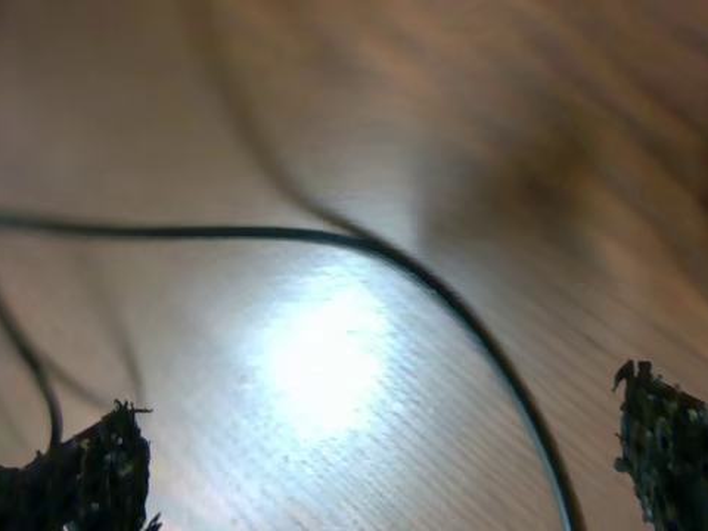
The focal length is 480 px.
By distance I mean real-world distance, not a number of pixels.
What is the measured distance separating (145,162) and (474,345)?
142mm

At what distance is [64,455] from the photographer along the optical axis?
0.08 metres

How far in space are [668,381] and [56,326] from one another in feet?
0.82

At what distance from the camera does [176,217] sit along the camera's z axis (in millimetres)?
189

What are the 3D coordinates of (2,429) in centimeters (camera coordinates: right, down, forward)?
(-18.8, 8.8, 25.9)

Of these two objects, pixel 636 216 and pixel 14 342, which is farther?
pixel 14 342

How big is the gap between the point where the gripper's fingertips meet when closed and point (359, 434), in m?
0.09

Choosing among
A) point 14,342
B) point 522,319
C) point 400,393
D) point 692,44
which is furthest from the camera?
point 14,342

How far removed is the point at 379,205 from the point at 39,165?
0.15 metres

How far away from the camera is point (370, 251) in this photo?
0.16 metres

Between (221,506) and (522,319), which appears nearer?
(522,319)

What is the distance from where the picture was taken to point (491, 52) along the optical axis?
138 mm

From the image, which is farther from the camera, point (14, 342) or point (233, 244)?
point (14, 342)

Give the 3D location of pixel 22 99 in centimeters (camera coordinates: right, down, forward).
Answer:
(-14.0, -7.0, 20.4)

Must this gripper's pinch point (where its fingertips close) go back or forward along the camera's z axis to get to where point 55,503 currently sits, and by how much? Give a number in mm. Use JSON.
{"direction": "back", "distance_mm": 22}

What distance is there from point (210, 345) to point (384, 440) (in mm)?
79

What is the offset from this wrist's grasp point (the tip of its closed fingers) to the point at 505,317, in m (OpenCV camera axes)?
(0.047, -0.018, 0.058)

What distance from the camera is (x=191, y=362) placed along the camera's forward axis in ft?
0.67

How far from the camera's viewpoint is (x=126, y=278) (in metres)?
0.20

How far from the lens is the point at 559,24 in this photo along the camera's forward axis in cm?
13.0

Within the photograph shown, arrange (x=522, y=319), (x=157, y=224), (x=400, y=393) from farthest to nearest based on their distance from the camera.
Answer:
(x=157, y=224) → (x=400, y=393) → (x=522, y=319)

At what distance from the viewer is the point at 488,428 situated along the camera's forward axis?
0.536 ft

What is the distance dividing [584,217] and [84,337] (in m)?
0.21

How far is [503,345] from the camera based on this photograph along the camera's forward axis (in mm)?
155

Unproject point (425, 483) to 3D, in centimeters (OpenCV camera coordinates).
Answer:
(2.7, 8.1, 17.6)

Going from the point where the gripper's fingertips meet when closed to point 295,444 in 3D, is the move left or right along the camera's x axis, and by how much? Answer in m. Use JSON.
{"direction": "left", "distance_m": 0.026}
